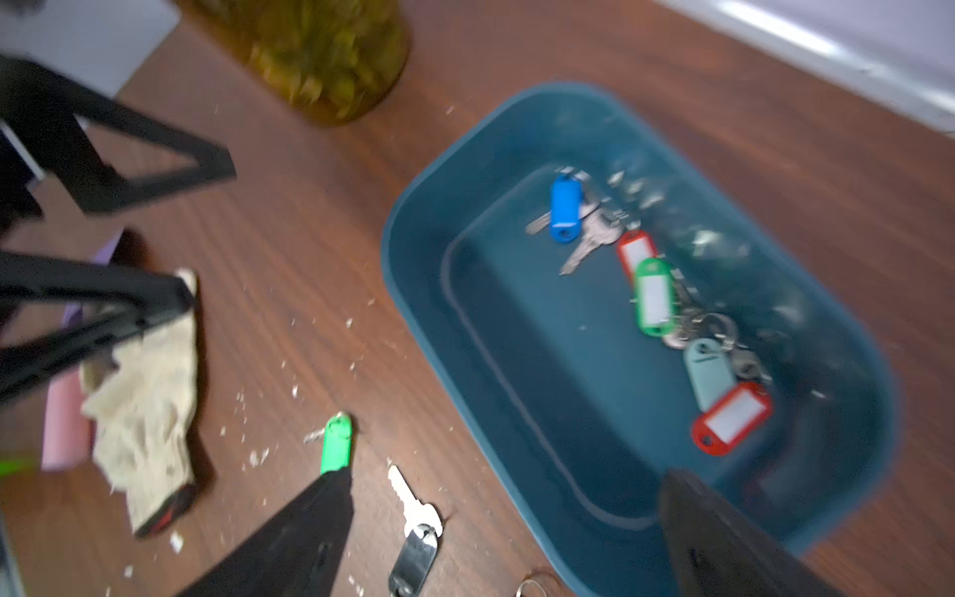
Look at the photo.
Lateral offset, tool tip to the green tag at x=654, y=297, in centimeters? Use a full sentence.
Lining my fingers up with the green tag at x=654, y=297 takes a sideways move of 10.3 cm right.
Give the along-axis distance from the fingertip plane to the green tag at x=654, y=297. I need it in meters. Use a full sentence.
Only counting the approach direction, the green tag at x=654, y=297 is forward of the fingertip plane by 0.129 m.
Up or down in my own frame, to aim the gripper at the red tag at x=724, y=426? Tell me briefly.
It's down.
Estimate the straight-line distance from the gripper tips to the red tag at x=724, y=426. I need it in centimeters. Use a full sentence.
The red tag at x=724, y=426 lies roughly 16.4 cm from the fingertips.
